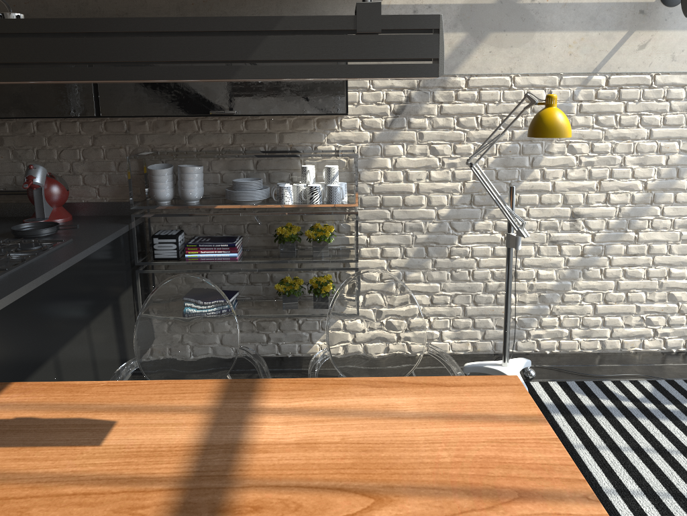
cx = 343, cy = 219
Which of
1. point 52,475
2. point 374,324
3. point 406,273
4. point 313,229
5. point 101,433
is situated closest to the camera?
point 52,475

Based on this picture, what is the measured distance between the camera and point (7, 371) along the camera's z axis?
6.84 feet

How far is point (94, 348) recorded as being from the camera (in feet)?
9.29

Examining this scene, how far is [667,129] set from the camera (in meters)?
3.50

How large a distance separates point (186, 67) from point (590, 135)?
2939mm

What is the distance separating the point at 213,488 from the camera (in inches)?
52.4

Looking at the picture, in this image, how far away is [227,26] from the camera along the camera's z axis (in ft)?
3.76

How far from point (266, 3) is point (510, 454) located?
2739 millimetres

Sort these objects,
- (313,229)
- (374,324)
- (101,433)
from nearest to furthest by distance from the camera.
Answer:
1. (101,433)
2. (374,324)
3. (313,229)

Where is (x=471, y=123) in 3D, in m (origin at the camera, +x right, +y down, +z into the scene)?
(0.75, -0.56, 3.48)

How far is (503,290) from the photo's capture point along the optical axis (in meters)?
3.69

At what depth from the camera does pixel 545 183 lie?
3.56 m

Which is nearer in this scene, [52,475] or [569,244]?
[52,475]

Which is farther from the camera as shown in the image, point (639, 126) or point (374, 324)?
point (639, 126)

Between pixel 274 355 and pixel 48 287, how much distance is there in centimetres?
167

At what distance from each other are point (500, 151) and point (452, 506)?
101 inches

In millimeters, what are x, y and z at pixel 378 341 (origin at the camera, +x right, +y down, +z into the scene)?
(131, 456, 2216)

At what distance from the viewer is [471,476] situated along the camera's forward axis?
1363 mm

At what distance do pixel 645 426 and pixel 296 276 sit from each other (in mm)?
1992

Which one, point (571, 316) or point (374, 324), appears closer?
point (374, 324)

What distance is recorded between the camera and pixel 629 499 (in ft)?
7.79

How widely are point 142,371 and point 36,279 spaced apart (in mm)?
580

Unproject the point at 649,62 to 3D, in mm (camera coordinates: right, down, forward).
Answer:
(1763, -902, 3426)
